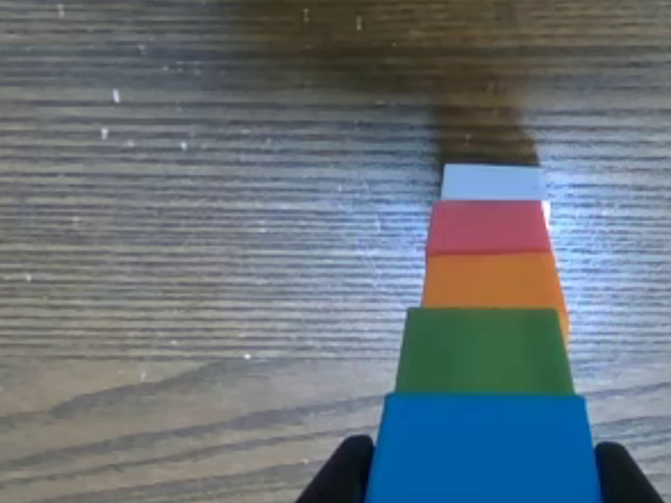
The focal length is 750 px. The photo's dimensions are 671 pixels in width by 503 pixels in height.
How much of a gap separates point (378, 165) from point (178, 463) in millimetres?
120

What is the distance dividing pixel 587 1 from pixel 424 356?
11.0cm

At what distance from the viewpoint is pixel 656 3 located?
0.561 ft

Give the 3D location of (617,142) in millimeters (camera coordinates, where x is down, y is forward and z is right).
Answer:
(-29, 186, 74)

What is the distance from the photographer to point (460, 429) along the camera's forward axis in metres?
0.085

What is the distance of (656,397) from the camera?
21.3cm

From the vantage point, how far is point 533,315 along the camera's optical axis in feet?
0.378

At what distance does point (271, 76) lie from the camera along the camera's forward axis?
0.641 feet

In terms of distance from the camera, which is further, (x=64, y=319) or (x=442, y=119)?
(x=64, y=319)

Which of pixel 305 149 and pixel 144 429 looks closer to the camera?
pixel 305 149

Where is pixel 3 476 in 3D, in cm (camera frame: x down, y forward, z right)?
(7.3, 26.3, -10.4)

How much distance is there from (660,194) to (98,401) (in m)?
0.178

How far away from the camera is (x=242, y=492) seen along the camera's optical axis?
25.2 centimetres

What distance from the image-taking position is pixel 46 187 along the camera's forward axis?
0.218 metres

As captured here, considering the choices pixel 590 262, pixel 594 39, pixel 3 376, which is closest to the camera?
pixel 594 39

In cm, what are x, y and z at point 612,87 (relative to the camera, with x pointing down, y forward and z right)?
(-4.2, 18.0, 7.0)

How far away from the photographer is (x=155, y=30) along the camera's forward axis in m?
0.196

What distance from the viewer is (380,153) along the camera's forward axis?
19.8 cm

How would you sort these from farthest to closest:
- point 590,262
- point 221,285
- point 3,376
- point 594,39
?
point 3,376, point 221,285, point 590,262, point 594,39

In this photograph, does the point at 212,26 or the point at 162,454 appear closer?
the point at 212,26

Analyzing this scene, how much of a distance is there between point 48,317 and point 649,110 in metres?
0.179

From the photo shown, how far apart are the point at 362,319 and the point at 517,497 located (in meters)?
0.144

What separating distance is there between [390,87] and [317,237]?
0.153ft
